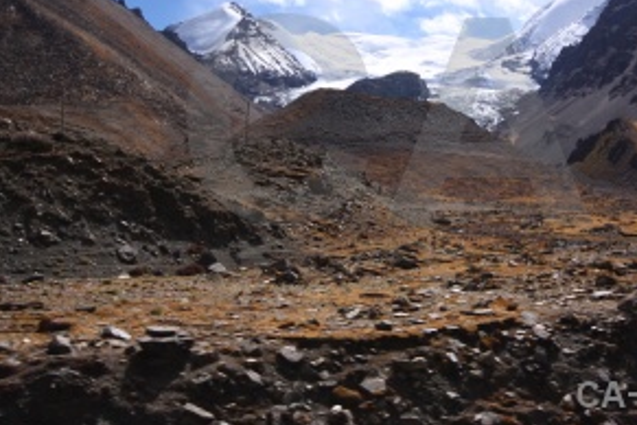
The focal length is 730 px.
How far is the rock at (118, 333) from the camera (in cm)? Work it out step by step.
Edge pixels: (100, 333), (132, 337)
True size ≈ 35.0 cm
Size in pixels = √((132 − 100)² + (337 − 333)²) = 32 px
Distance = focal length × true size ÷ size in pixels = 730 × 35.0 ÷ 32 = 798.4 cm
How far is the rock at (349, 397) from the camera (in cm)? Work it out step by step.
Edge pixels: (332, 391), (363, 402)
True size ≈ 32.9 cm
Size in pixels = √((363 − 332)² + (402 − 391)²) = 33 px
Distance = focal length × true size ÷ size in pixels = 730 × 32.9 ÷ 33 = 727.8 cm
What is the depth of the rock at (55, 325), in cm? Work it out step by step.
Edge pixels: (37, 323), (71, 328)
True size ≈ 38.3 cm
Size in pixels = √((71 − 37)² + (328 − 323)²) = 34 px
Distance = focal length × true size ÷ size in pixels = 730 × 38.3 ÷ 34 = 822.3 cm
